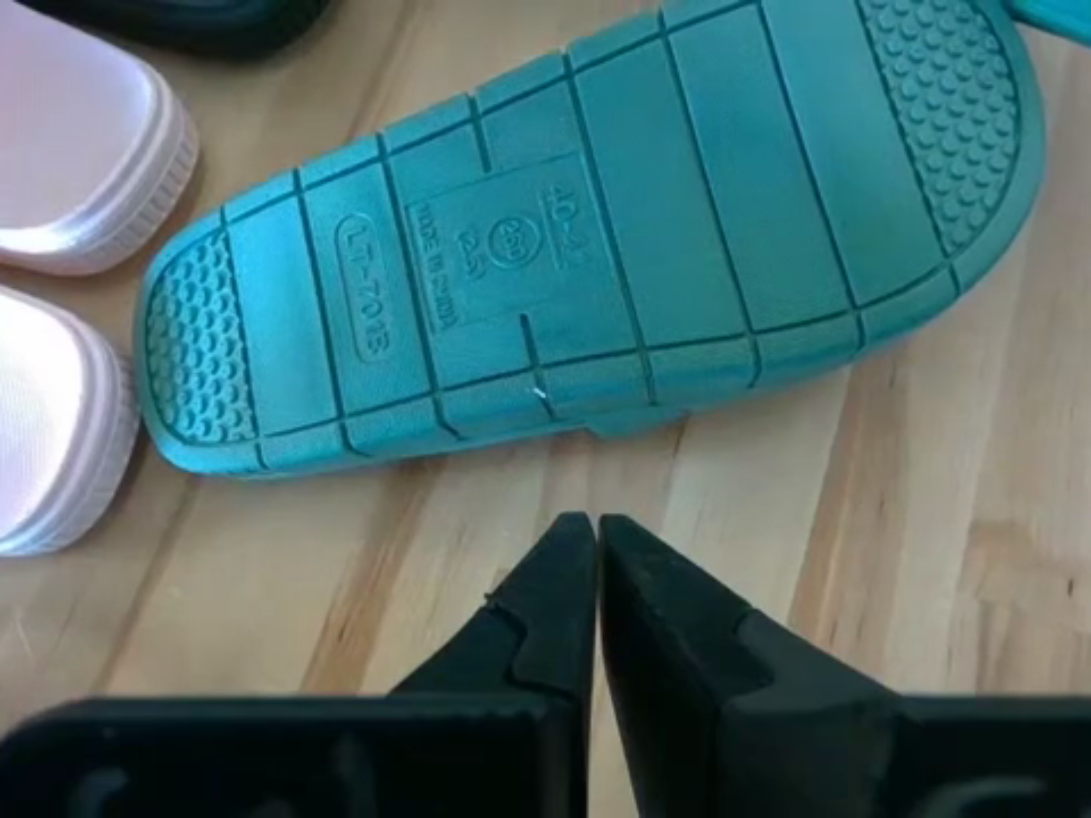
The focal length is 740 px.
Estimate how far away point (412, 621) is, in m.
0.209
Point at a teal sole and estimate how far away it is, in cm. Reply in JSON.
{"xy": [628, 239], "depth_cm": 17.1}
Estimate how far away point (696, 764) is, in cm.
6.2
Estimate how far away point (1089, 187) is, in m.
0.246
